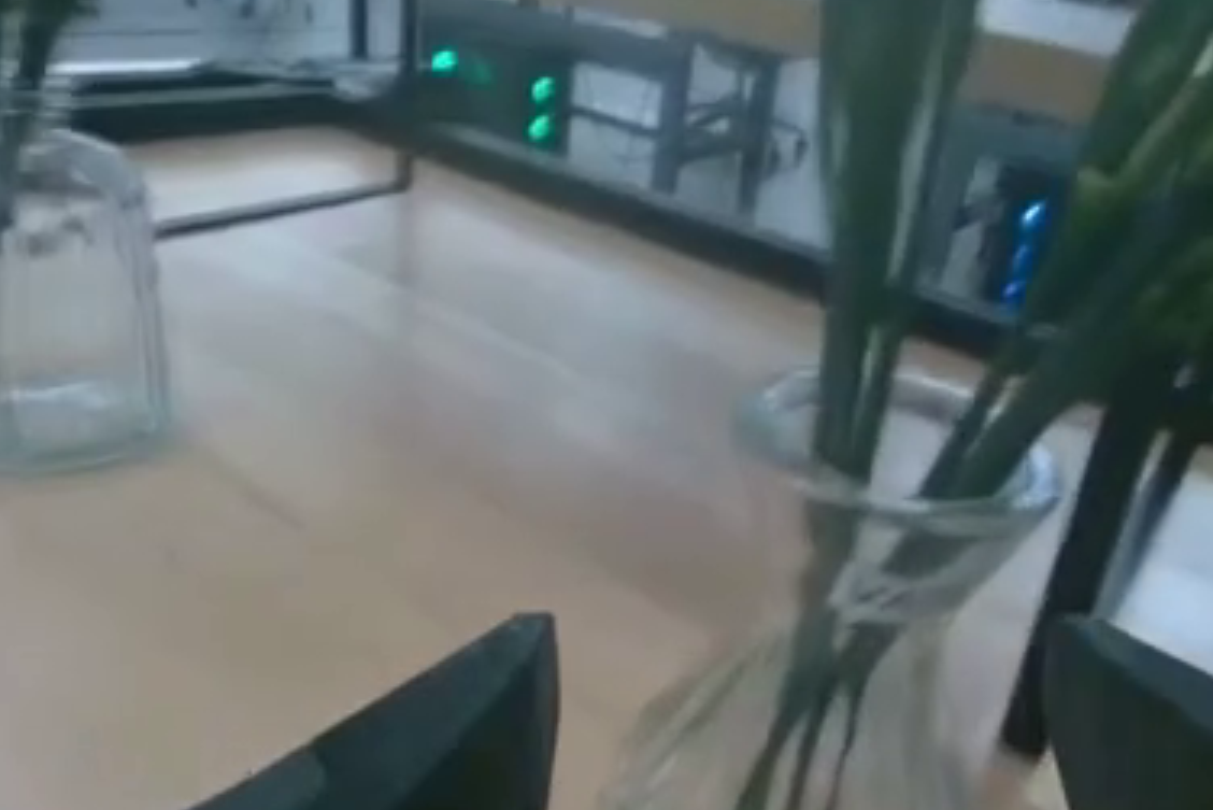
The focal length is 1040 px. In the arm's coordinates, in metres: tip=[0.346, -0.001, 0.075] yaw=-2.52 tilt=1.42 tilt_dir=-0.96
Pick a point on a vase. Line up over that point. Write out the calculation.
Vase: pixel (11, 198)
Spot straight below the gripper: below the picture
Offset right in the picture ≈ -0.187 m
Offset up in the picture ≈ 0.175 m
Picture right, in the arm's axes = (cos(yaw), sin(yaw)) = (cos(-2.52), sin(-2.52)) = (-0.813, -0.582)
Picture up, in the arm's axes = (-sin(yaw), cos(yaw)) = (0.582, -0.813)
Move = offset right × picture right + offset up × picture up = -0.187 × (-0.813, -0.582) + 0.175 × (0.582, -0.813) = (0.254, -0.033) m
New position = tip + move = (0.346, -0.001) + (0.254, -0.033) = (0.600, -0.034) m
Distance to move = √(0.254² + (-0.033)²) = 0.256 m
Lined up before the move (within 0.02 m)? 0.256 ≥ 0.02, so no
